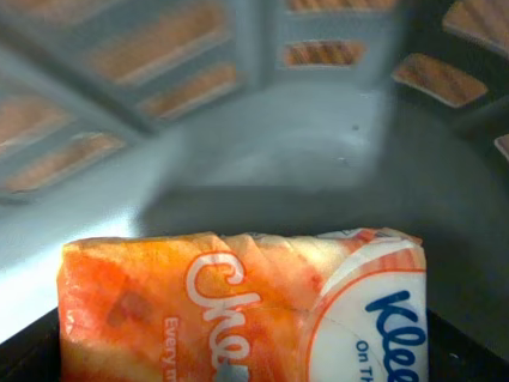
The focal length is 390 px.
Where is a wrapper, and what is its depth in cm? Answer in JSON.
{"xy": [197, 309], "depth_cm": 6.9}
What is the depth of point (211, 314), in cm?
6.8
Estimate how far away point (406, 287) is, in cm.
6.8
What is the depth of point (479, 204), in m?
0.094
